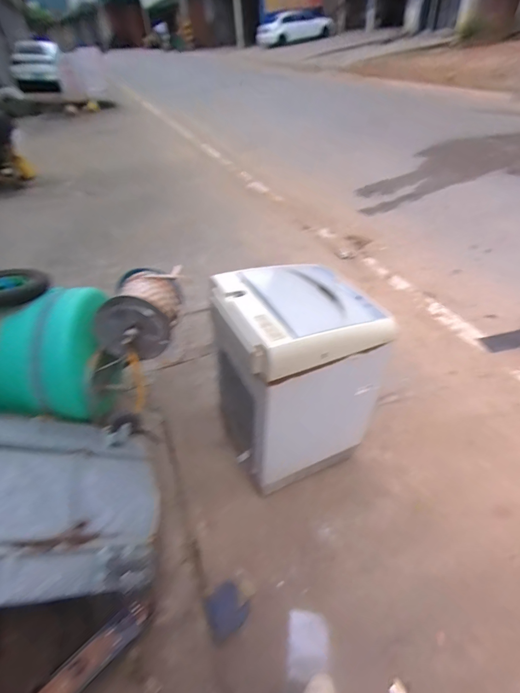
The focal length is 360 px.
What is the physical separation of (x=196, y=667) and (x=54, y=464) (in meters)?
0.82

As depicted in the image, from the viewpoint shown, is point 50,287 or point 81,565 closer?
point 81,565

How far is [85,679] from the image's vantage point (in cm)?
109.1

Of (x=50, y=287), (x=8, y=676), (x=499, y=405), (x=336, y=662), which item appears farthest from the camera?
(x=499, y=405)

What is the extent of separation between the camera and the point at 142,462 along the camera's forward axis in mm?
1481

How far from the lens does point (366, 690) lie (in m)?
1.18

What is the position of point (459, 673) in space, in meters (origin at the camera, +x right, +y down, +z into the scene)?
(0.669, 1.099, 1.217)

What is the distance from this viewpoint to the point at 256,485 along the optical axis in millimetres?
1600

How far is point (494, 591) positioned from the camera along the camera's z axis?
4.526 feet

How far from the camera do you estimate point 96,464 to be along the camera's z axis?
1373mm

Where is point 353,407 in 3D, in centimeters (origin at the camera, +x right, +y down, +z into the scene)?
(38.0, 24.7, 146.9)

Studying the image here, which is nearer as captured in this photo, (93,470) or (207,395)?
(93,470)

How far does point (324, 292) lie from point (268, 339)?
40.9cm

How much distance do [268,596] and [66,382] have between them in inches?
44.99

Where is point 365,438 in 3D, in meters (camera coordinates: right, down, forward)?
(0.541, 0.473, 1.856)

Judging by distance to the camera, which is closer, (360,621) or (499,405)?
(360,621)

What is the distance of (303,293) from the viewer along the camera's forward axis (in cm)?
143.7

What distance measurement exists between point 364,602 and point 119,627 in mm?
869

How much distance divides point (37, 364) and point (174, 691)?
3.867 feet

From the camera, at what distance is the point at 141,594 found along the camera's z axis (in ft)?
4.09

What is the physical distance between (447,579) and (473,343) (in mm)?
1582

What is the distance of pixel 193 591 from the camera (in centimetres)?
128.6

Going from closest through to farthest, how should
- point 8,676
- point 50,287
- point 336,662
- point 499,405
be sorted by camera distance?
point 8,676 < point 336,662 < point 50,287 < point 499,405
